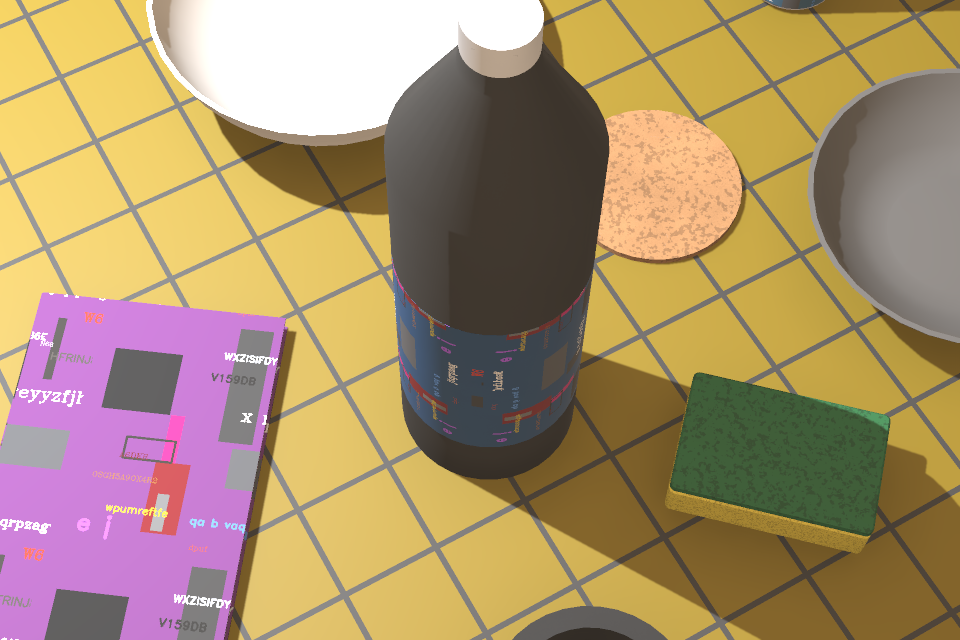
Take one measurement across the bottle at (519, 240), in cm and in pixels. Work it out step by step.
Physical size ≈ 8.4 cm
Opposite edges: (390, 240), (596, 240)
Size in the image = 596 − 390 = 206 px
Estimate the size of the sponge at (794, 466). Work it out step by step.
Physical size ≈ 9.9 cm
Opposite edges: (678, 440), (880, 486)
Size in the image = √((880 − 678)² + (486 − 440)²) = 207 px
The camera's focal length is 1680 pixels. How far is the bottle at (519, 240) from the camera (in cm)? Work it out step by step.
Depth = focal length × physical size / size in the image = 1680 × 8.4 / 206 = 68.5 cm
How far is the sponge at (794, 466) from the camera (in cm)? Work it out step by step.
Depth = focal length × physical size / size in the image = 1680 × 9.9 / 207 = 80.3 cm
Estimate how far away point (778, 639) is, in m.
0.80
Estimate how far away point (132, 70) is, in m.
0.95
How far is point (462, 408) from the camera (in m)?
0.77
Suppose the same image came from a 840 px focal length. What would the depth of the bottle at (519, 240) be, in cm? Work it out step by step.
Depth = focal length × physical size / size in the image = 840 × 8.4 / 206 = 34.3 cm
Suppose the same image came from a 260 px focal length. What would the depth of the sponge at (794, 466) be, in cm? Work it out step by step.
Depth = focal length × physical size / size in the image = 260 × 9.9 / 207 = 12.4 cm
